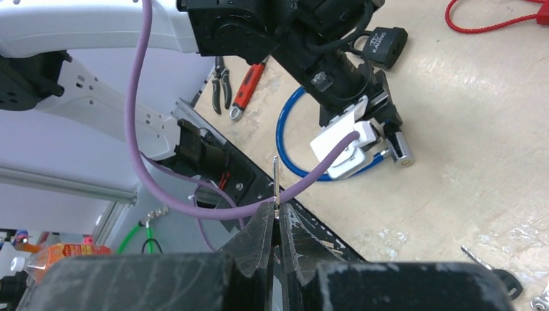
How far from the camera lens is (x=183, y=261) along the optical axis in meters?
0.033

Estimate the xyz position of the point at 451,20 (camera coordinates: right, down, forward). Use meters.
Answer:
(0.239, -0.182, 0.412)

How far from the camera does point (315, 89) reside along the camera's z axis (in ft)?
1.100

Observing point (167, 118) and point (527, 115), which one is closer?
point (527, 115)

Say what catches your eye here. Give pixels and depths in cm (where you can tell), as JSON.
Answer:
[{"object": "black padlock", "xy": [382, 44], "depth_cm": 44.2}, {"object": "key", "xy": [276, 178]}]

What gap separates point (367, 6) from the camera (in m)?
0.257

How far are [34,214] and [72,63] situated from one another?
2.525ft

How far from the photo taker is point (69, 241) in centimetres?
119.4

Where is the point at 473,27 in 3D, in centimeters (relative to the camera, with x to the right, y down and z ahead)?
(25.5, -16.4, 39.1)

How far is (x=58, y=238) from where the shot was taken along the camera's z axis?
1.254 metres

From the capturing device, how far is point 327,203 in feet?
1.522

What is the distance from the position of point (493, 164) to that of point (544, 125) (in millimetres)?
62

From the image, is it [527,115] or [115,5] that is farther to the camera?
[527,115]

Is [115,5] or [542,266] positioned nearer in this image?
[115,5]

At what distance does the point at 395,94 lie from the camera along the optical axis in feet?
1.438

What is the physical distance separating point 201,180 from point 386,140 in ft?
1.340

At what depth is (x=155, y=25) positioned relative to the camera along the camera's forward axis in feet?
0.881

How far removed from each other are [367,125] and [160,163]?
0.373 metres
